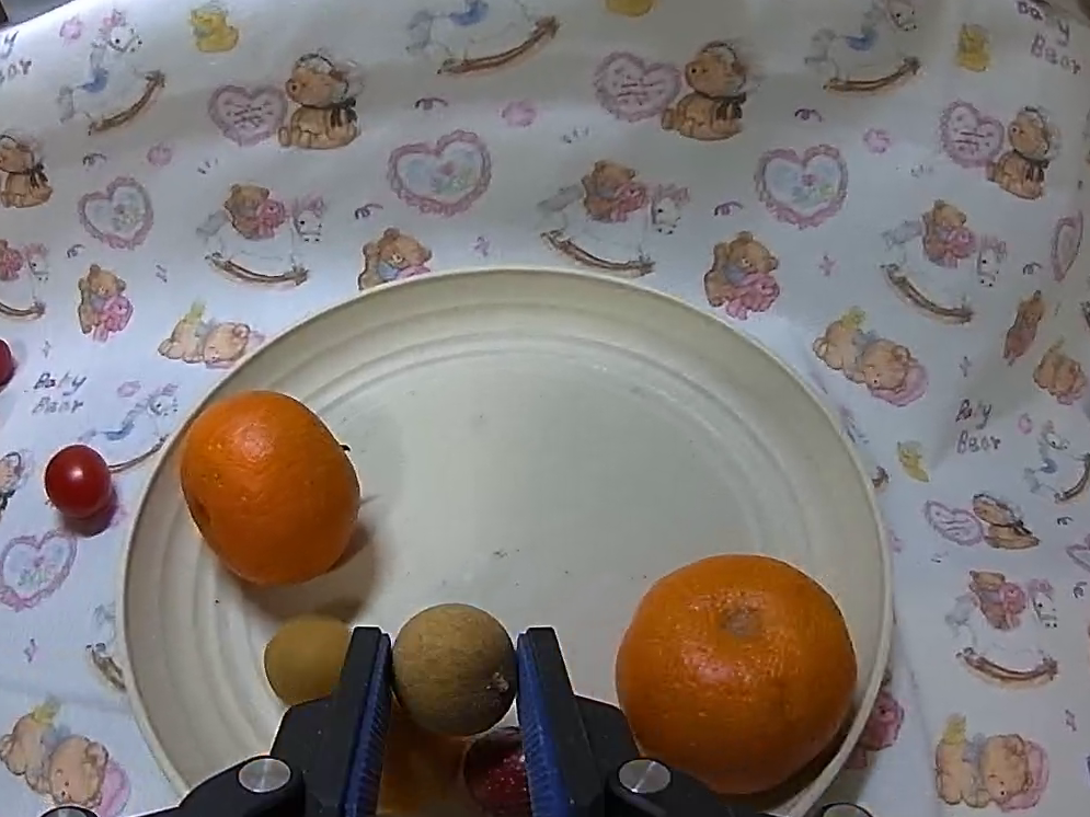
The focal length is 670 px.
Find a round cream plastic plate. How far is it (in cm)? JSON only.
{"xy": [553, 439], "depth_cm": 19.8}
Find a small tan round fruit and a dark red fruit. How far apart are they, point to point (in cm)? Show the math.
Small tan round fruit: at (450, 652), depth: about 11.4 cm
Dark red fruit: at (79, 483), depth: about 19.4 cm
Offset in the image plane: about 12.4 cm
Depth offset = 19.4 - 11.4 = 8.0 cm
Distance = sqrt(offset in the image plane^2 + depth offset^2) = sqrt(12.4^2 + 8.0^2) = 14.8 cm
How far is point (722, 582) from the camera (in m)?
0.124
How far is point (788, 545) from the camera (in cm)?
16.1
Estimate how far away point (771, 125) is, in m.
0.191
